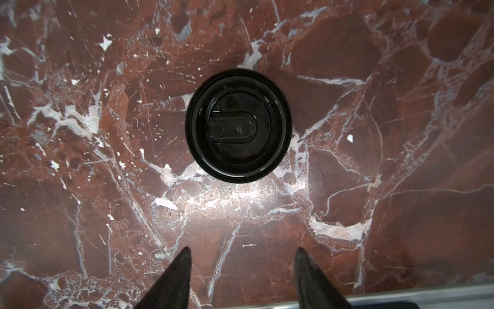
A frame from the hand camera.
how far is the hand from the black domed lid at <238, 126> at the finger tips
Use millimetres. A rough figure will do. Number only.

101

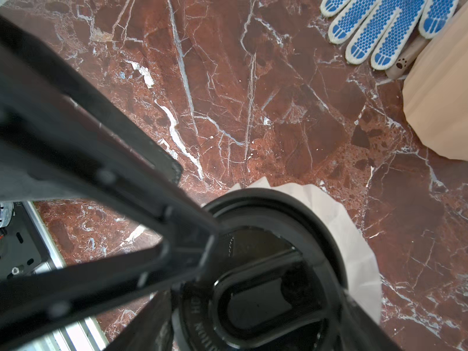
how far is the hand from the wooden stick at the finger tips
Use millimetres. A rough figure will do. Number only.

324

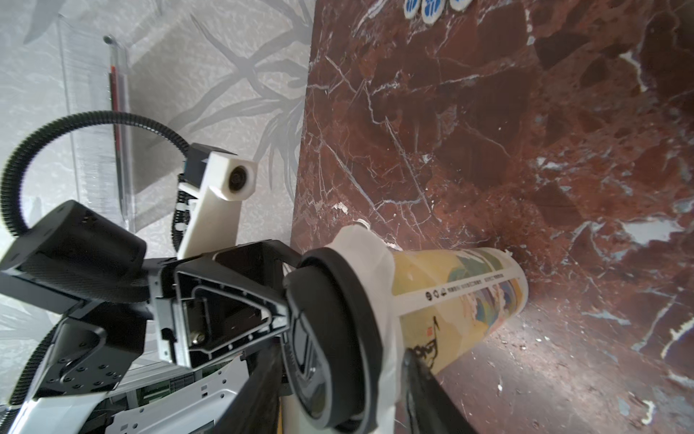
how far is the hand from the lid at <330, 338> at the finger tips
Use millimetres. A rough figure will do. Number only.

8

